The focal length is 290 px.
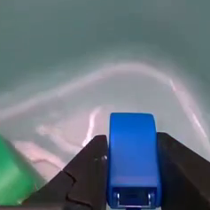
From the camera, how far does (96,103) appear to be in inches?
6.47

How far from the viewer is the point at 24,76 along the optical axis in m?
0.171

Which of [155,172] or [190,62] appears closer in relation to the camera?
[155,172]

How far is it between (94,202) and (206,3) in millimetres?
166

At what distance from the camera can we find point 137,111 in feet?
0.531

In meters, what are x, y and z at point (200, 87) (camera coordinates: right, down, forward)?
(0.055, -0.010, 0.166)

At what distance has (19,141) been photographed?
0.157m

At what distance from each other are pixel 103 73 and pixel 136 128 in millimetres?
74

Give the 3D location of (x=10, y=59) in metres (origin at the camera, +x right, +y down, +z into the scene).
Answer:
(-0.059, -0.028, 0.175)

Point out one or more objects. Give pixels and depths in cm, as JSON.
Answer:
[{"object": "blue block", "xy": [132, 160], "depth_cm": 9.2}]

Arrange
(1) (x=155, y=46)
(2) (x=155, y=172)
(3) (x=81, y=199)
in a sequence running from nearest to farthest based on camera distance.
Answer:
(3) (x=81, y=199) → (2) (x=155, y=172) → (1) (x=155, y=46)

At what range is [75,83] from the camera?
0.553 ft

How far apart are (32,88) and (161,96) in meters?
0.075

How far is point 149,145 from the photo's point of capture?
0.097m

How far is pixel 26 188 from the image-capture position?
0.442 feet

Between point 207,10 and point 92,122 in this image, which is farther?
point 207,10

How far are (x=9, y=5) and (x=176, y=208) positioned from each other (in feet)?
0.543

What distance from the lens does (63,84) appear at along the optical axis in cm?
16.9
